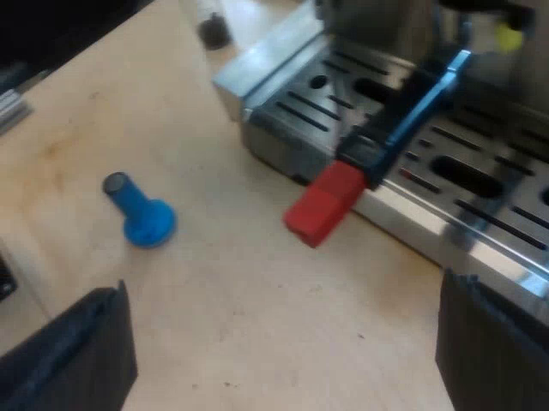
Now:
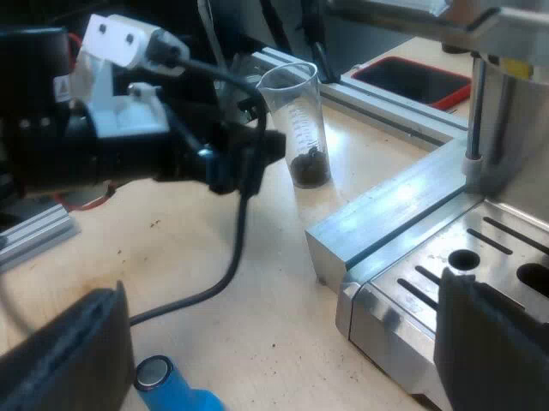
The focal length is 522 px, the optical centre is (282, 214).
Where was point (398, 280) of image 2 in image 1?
[276, 103]
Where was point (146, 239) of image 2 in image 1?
[89, 109]
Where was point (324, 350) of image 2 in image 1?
[237, 163]
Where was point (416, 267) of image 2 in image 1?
[288, 92]
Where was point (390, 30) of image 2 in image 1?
out of view
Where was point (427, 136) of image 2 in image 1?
out of view
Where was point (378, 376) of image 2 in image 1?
[273, 172]
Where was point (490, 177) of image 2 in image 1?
[335, 19]
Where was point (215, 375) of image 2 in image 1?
[163, 192]
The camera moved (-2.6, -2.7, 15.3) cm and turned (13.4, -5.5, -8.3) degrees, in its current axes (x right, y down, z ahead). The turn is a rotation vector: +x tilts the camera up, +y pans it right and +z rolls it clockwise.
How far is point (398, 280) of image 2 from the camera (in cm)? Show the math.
Match in image 1: (276, 103)
Lens distortion: small
Without the rotation = (276, 103) rotated by (-13.4, 5.5, 8.3) degrees = (333, 230)
Shift in x = 333 - 398 = -65 px
Pixels from centre = 333 - 282 = 51 px
Depth = (focal length * move right - pixels from centre * move ahead) / shift = (522 * (-2.6) - 51 * 15.3) / (-65) = (-1357.2 - 780.3) / (-65) = -2137.5 / (-65) = 32.9 cm
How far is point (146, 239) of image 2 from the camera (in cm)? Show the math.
Match in image 1: (89, 109)
Lens distortion: small
Without the rotation = (89, 109) rotated by (-13.4, 5.5, 8.3) degrees = (156, 212)
Shift in y = 212 - 239 = -27 px
Pixels from centre = 212 - 214 = -2 px
Depth = (focal length * move down - pixels from centre * move ahead) / shift = (522 * (-2.7) - (-2) * 15.3) / (-27) = (-1409.4 - (-30.6)) / (-27) = -1378.8 / (-27) = 51.1 cm
